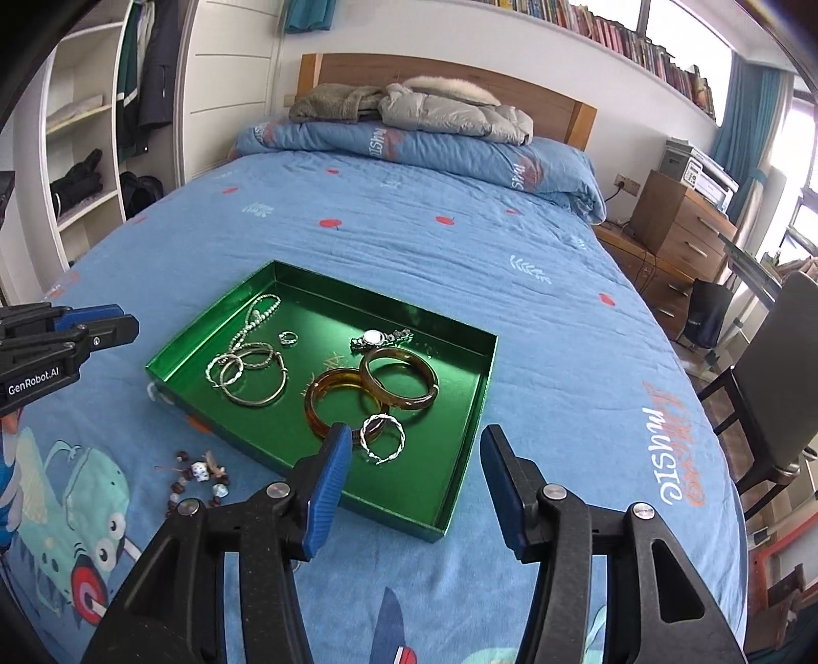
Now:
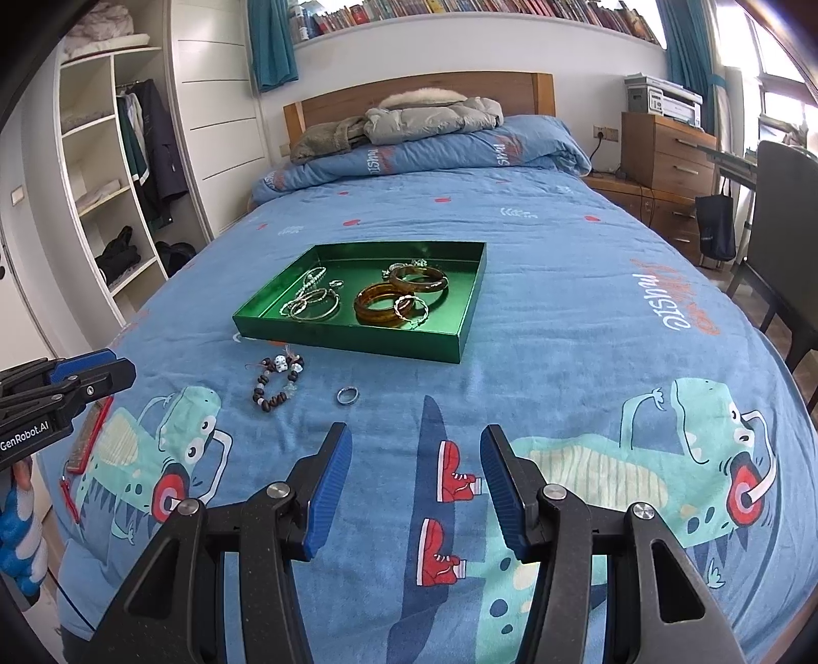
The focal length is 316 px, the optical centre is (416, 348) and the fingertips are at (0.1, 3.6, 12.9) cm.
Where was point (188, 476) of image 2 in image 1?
[104, 584]
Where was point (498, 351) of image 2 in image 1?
[483, 531]
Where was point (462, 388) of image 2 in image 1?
[431, 583]
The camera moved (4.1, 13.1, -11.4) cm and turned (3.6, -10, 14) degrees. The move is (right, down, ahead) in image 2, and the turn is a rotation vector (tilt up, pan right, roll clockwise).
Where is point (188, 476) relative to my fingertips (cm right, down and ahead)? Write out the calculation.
In image 1: (104, 584)
Lens distortion: too large to triangulate
Depth ~ 23.6 cm
Right of the camera ~ -22.8 cm
Down from the camera ~ 12.9 cm
Offset = (right, down, depth) - fingertips = (-22.8, 12.9, 23.6) - (0.1, 3.6, 12.9) = (-22.9, 9.3, 10.7) cm
Between the fingers? no
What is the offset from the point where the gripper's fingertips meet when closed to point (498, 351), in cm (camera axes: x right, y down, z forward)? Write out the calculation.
In image 1: (483, 531)
Lens distortion: too large to triangulate
Depth ~ 30.4 cm
Right of the camera ~ 8.1 cm
Down from the camera ~ 0.3 cm
Offset = (right, down, depth) - fingertips = (8.1, 0.3, 30.4) - (0.1, 3.6, 12.9) = (8.0, -3.3, 17.5) cm
Between the fingers? no
